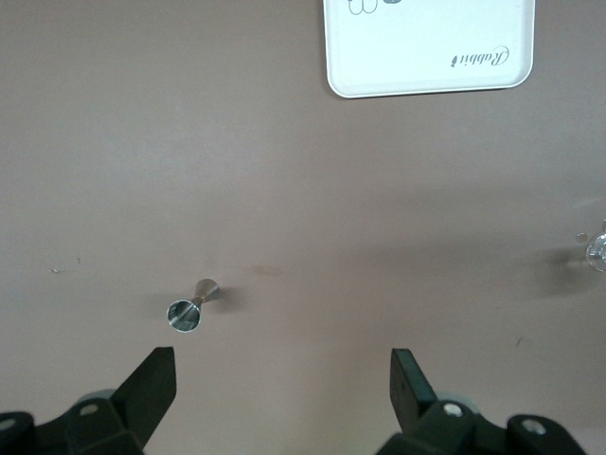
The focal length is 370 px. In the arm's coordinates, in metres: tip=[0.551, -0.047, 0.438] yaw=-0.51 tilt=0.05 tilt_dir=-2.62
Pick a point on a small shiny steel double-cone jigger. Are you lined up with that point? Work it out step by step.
Small shiny steel double-cone jigger: at (184, 312)
Spot straight below the gripper: (306, 235)
Offset right in the image: about -0.173 m
Offset up in the image: about -0.094 m
Image right, in the arm's axes = (cos(yaw), sin(yaw)) = (cos(-0.51), sin(-0.51)) = (0.873, -0.488)
Image up, in the arm's axes = (-sin(yaw), cos(yaw)) = (0.488, 0.873)
Move = offset right * image right + offset up * image up = -0.173 * (0.873, -0.488) + (-0.094) * (0.488, 0.873) = (-0.197, 0.002) m
Target = tip + move = (0.551, -0.047) + (-0.197, 0.002) = (0.354, -0.045) m
Distance to move = sqrt((-0.197)^2 + 0.002^2) = 0.197 m
Lined up (within 0.02 m)? 0.197 >= 0.02, so no
